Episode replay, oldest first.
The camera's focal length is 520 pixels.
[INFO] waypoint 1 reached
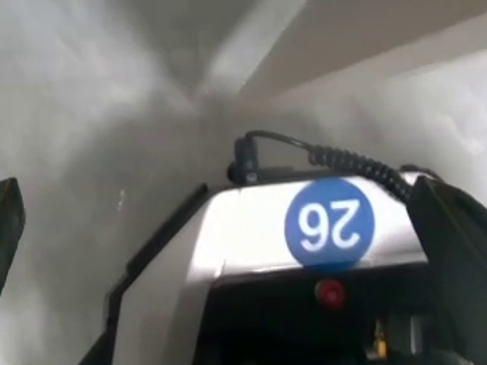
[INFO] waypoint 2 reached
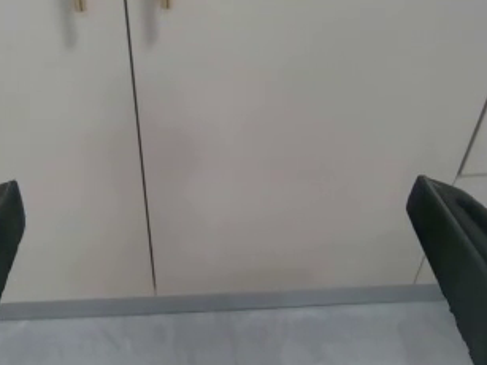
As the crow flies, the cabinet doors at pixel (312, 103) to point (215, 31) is 0.145 metres.
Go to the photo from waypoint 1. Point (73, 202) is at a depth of 0.715 metres.
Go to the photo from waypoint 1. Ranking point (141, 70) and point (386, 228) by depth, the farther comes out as point (141, 70).
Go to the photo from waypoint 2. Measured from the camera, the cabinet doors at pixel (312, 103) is 0.615 metres away.
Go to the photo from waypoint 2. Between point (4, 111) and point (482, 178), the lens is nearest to point (4, 111).
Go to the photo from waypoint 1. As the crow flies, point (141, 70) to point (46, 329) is 0.406 metres.
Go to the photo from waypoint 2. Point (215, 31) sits 0.543 metres from the camera.
